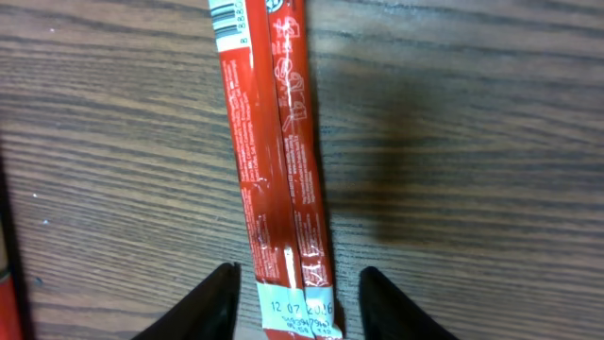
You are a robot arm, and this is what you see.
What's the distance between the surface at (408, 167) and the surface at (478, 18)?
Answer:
48 mm
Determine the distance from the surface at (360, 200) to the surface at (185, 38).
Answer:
83 mm
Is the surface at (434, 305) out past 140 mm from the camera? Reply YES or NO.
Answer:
NO
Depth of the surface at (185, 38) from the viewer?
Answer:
105 mm
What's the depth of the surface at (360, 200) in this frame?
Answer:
107 mm
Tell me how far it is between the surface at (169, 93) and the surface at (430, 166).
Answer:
95 mm
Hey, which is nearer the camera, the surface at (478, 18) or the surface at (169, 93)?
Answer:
the surface at (478, 18)
